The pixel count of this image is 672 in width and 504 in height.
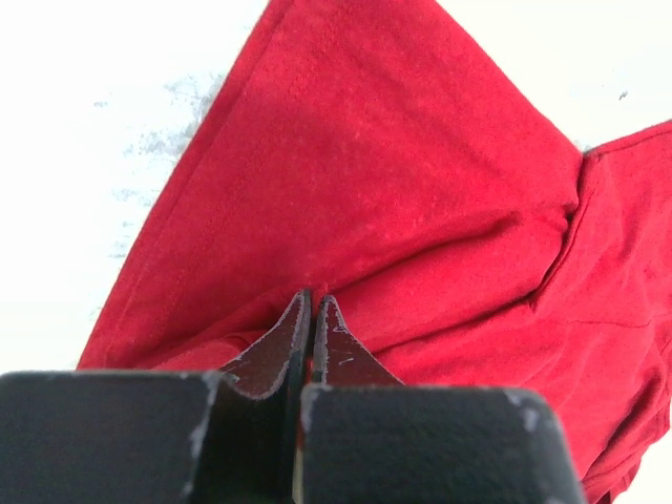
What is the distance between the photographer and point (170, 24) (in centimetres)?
15.9

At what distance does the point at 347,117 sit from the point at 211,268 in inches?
3.86

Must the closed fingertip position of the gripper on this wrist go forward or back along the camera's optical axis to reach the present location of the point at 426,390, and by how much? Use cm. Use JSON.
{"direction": "back", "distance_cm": 11.6}

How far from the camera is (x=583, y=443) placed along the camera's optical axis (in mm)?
392

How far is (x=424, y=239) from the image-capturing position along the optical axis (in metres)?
0.233

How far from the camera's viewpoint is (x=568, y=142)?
0.795 feet

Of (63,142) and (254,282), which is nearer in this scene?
(63,142)

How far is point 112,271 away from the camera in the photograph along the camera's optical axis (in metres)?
0.187

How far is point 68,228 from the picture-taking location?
17.3 centimetres

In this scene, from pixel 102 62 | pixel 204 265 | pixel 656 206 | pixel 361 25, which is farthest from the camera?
pixel 656 206

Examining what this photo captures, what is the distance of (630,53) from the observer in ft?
0.830

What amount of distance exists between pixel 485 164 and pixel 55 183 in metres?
0.205

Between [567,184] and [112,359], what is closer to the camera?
[112,359]

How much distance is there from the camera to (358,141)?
201 millimetres

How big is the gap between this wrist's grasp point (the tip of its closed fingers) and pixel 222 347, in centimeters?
7.5

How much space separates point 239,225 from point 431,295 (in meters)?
0.115

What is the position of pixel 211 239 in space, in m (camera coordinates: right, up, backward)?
(-0.059, 0.007, -0.196)

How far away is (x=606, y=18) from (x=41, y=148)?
29.9 cm

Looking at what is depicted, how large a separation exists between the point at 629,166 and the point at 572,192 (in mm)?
72

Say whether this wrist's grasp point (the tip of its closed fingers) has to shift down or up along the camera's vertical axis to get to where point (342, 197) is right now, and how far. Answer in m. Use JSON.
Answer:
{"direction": "up", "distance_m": 0.047}

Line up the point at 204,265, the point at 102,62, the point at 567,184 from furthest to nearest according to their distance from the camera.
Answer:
the point at 567,184, the point at 204,265, the point at 102,62

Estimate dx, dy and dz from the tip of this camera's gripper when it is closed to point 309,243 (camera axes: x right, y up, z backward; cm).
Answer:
(-0.7, 2.4, -6.4)

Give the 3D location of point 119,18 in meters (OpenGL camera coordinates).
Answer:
(-0.081, 0.088, -0.152)

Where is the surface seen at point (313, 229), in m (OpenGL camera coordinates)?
(-0.011, 0.013, -0.211)

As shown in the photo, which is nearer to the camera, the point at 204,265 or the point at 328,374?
the point at 328,374

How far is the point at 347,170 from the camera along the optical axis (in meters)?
0.205

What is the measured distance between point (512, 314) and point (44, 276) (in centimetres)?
27.0
